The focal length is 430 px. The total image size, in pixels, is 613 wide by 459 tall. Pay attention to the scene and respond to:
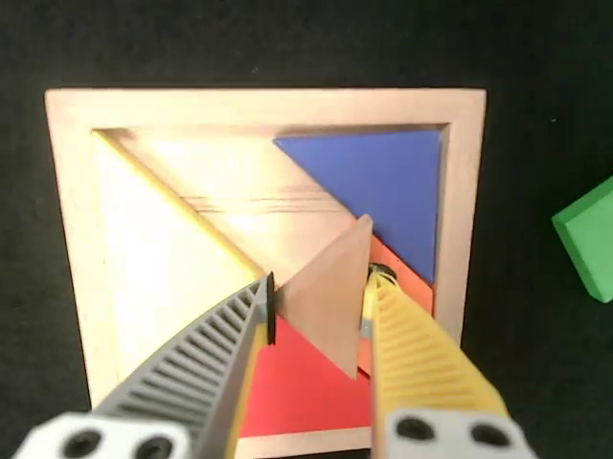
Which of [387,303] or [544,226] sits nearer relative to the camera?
[387,303]

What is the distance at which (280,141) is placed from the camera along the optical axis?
0.397ft

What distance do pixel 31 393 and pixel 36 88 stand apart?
9.2 centimetres

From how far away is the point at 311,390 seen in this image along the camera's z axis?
0.138 m

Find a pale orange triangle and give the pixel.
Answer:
(330, 310)

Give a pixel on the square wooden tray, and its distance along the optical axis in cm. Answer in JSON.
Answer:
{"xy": [263, 100], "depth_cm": 11.8}

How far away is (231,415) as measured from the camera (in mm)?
88

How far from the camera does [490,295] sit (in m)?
0.142

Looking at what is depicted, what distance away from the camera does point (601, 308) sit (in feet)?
0.482

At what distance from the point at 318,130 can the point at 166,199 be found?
0.153ft

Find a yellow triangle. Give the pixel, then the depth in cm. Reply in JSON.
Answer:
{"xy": [153, 259], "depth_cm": 12.7}

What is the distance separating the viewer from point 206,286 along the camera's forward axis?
5.06 inches

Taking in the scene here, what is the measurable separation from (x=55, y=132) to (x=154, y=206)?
31 millimetres

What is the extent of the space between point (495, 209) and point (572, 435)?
9.5 cm

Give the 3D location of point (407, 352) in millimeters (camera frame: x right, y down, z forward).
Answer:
(24, 28, 95)

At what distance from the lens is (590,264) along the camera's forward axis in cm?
13.6

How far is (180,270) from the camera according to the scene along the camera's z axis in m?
0.128

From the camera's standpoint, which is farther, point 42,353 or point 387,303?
point 42,353

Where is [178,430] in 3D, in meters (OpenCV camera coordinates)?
(-0.019, 0.033, 0.071)
